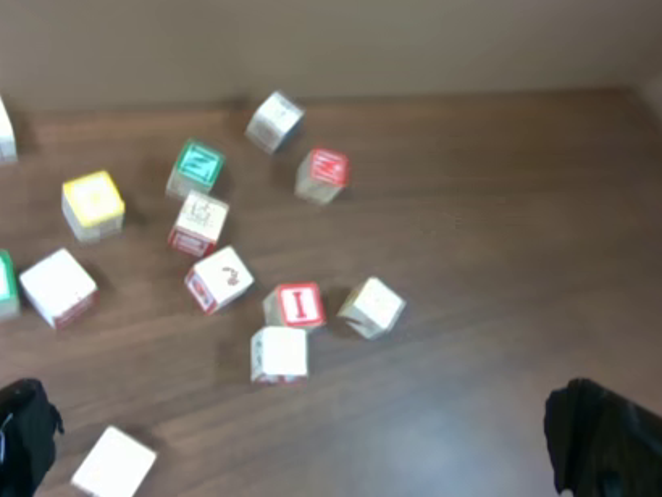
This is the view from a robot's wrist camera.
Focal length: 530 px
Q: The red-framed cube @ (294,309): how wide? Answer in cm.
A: About 4.2 cm across.
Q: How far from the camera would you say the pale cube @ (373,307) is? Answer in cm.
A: Close to 39.4 cm.
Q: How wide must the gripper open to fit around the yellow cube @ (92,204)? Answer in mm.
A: I'd estimate 35 mm.
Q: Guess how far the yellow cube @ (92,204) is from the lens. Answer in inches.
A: Maybe 13.5 in.
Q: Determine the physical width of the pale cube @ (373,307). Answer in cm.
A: 3.9 cm or so.
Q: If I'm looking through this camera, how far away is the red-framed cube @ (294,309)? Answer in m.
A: Roughly 0.367 m from the viewpoint.
